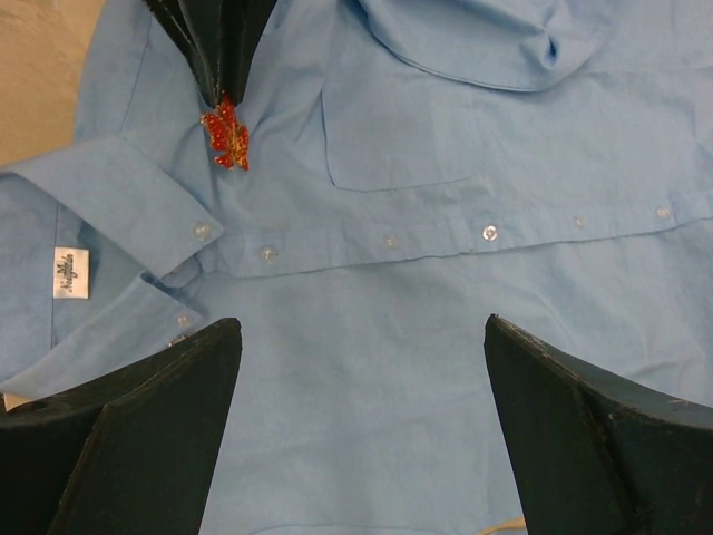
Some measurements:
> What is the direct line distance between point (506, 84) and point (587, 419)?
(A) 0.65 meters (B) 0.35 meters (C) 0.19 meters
B
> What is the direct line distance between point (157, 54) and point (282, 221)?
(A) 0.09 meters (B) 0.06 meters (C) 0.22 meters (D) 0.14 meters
D
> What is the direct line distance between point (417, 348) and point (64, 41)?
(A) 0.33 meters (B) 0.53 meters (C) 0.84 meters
A
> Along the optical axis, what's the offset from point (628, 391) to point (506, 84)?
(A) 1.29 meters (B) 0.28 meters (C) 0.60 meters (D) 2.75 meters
B
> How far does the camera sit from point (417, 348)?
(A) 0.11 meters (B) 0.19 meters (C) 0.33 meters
C
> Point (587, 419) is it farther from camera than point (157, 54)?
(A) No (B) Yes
A
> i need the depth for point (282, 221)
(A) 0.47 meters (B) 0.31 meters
B
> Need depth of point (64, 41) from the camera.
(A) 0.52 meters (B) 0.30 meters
B
